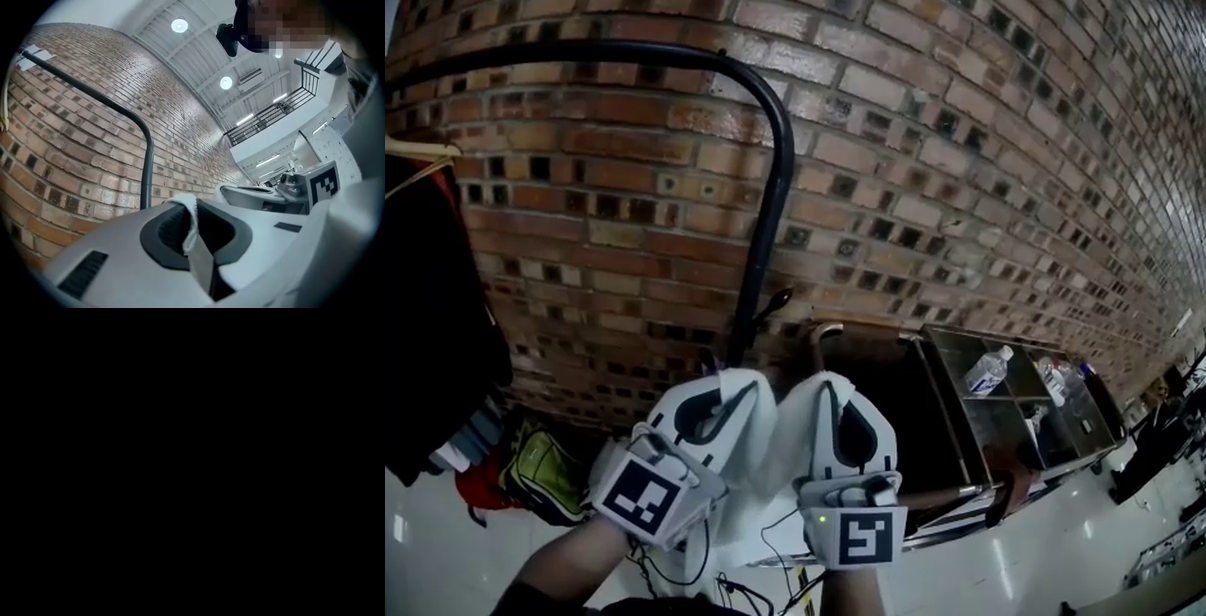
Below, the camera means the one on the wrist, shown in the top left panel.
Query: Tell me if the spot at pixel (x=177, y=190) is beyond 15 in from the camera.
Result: Yes.
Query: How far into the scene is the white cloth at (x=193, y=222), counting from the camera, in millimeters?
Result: 88 mm.
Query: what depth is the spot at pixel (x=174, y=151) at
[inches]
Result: 26.8 in.
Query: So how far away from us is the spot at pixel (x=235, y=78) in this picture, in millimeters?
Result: 3495 mm.
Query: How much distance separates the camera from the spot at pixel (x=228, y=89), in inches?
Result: 156.5 in.
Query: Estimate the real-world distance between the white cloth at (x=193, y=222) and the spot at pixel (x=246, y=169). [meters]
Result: 5.611 m.
